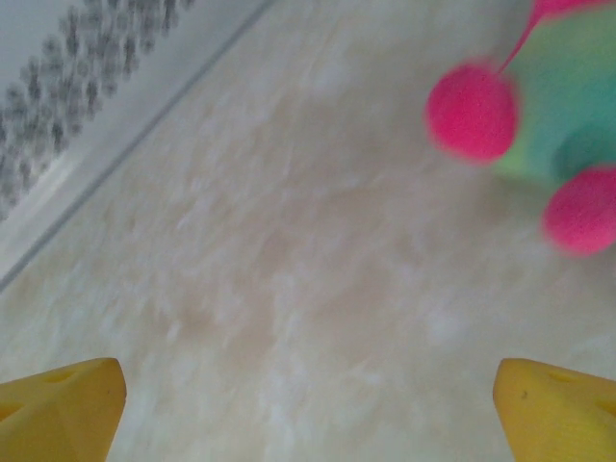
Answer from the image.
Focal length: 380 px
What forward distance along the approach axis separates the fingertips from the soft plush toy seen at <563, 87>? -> The soft plush toy seen at <563, 87>: 8.9 centimetres.
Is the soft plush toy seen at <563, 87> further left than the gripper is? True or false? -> false
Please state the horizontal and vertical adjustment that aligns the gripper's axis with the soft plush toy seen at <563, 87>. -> The gripper should go 10.0 centimetres right and 6.1 centimetres up.
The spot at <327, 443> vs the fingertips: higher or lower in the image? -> The spot at <327, 443> is lower in the image.
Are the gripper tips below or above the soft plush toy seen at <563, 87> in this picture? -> The gripper tips appear below the soft plush toy seen at <563, 87> in the picture.
